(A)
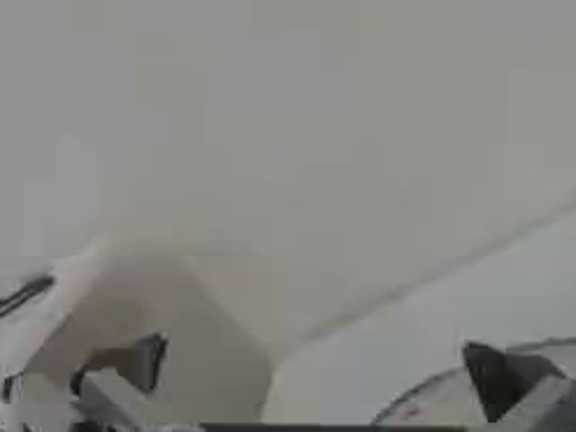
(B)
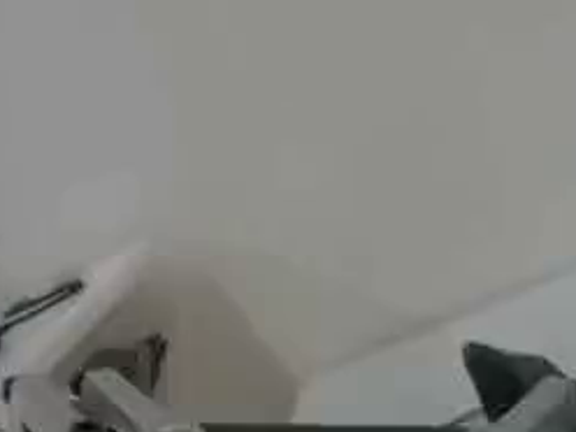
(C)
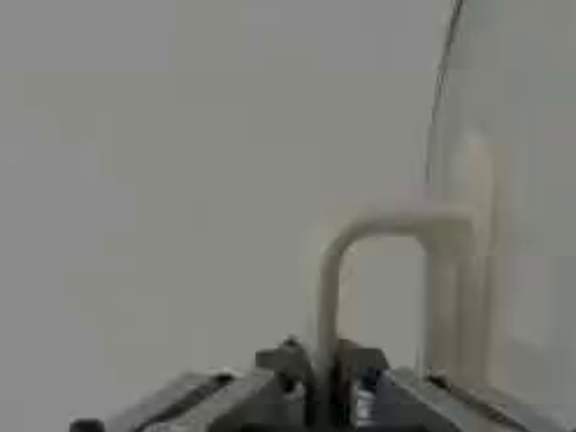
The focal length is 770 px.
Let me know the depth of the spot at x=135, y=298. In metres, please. 0.522 m
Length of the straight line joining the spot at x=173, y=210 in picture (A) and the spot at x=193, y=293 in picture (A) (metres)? 0.094 m
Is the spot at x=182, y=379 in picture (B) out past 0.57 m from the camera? yes
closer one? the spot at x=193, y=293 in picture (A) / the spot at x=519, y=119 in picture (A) the spot at x=519, y=119 in picture (A)
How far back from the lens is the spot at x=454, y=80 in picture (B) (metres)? 0.673 m
